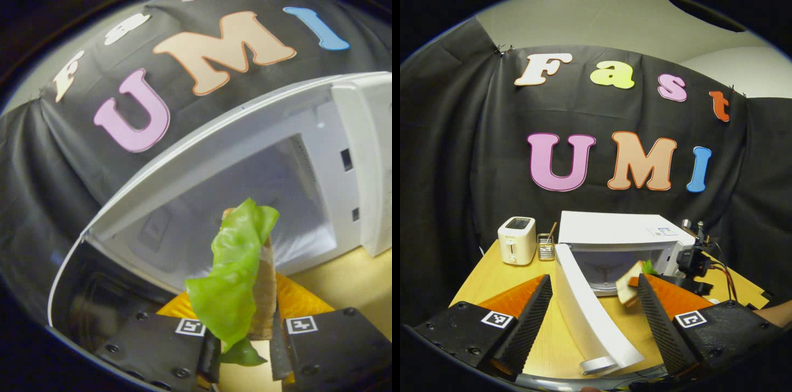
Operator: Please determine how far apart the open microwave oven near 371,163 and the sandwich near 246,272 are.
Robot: 12 centimeters
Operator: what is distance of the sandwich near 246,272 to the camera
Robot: 8 centimeters
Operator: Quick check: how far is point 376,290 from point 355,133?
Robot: 22 centimeters
